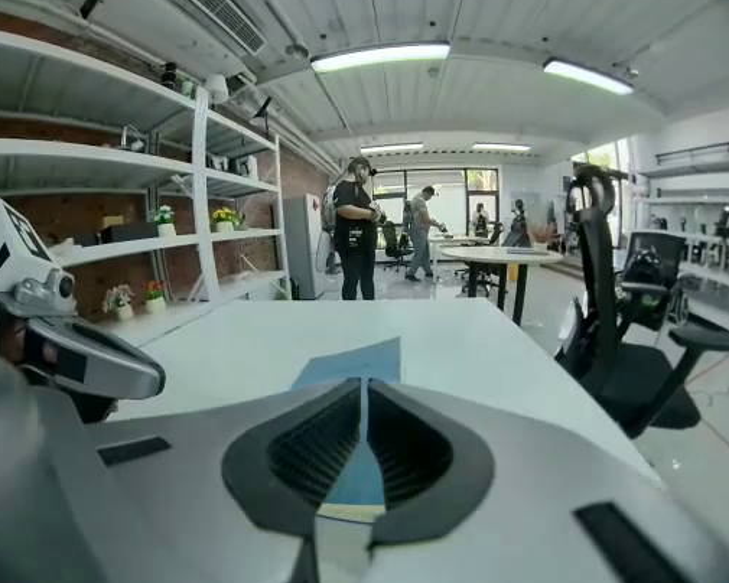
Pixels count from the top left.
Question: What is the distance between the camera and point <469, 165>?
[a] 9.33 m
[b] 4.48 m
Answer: [b] 4.48 m

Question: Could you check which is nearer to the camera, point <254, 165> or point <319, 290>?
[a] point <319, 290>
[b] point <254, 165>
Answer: [b] point <254, 165>

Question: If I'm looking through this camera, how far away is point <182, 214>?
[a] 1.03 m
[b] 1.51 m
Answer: [b] 1.51 m

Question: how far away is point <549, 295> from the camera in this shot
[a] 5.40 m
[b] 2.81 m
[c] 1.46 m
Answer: [b] 2.81 m

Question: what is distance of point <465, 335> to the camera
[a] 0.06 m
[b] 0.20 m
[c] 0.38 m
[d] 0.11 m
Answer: [c] 0.38 m

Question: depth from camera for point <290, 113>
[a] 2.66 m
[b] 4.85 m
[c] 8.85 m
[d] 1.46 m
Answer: [a] 2.66 m

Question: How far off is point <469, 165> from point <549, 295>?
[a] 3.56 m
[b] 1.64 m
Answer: [a] 3.56 m

